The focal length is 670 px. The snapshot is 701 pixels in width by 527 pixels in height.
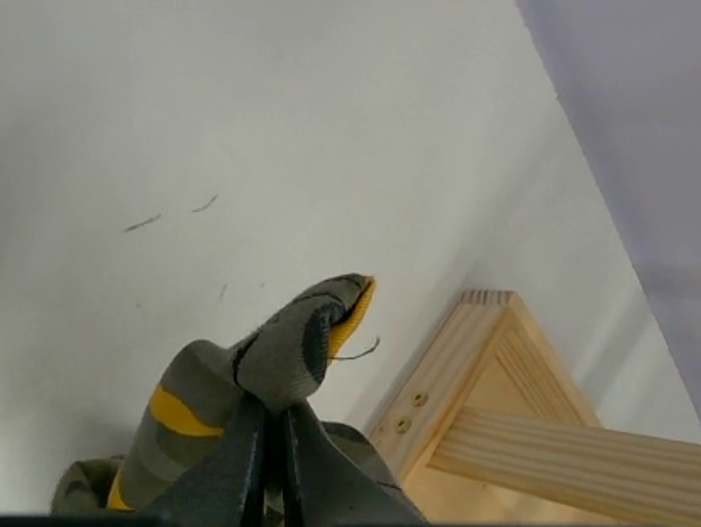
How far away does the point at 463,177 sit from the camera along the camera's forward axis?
540 millimetres

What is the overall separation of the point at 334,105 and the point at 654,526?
0.312m

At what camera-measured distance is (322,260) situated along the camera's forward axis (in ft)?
1.481

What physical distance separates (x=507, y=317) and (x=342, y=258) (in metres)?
0.130

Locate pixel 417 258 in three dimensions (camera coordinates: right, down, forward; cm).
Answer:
(4.9, -0.3, 50.8)

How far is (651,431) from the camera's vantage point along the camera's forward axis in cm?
73.9

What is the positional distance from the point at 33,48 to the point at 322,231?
0.205m

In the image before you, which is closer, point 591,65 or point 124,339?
point 124,339

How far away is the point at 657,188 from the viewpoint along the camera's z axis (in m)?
0.643

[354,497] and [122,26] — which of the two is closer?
[354,497]

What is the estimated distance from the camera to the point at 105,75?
0.359 metres

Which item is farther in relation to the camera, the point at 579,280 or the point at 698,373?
the point at 698,373

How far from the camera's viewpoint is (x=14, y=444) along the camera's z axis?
32.3 centimetres

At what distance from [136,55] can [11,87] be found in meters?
0.073

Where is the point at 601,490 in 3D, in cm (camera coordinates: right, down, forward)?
(13.6, 12.3, 36.3)

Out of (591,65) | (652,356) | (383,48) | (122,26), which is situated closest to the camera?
(122,26)

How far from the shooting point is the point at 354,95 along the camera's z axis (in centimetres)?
47.1

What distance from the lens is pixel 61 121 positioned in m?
0.344

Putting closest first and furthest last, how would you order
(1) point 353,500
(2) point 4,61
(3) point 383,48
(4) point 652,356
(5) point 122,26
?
1. (1) point 353,500
2. (2) point 4,61
3. (5) point 122,26
4. (3) point 383,48
5. (4) point 652,356

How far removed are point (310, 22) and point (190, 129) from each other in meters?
0.117

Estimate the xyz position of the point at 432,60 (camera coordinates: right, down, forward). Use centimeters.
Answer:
(6.0, -15.1, 52.0)

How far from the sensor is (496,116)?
56.6 cm

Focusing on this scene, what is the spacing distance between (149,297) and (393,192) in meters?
0.201
